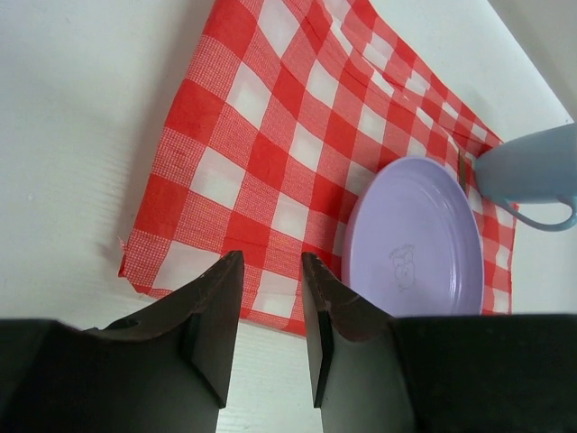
Imagine arms parked at each side of the frame. Which arm, right or left, would need to stretch less to reach the pale lilac plate located at (x=413, y=253)?
=> right
Hand placement for shoving the light blue mug located at (x=532, y=169) toward the gripper: left or right side of it, from the camera's view?
=> right
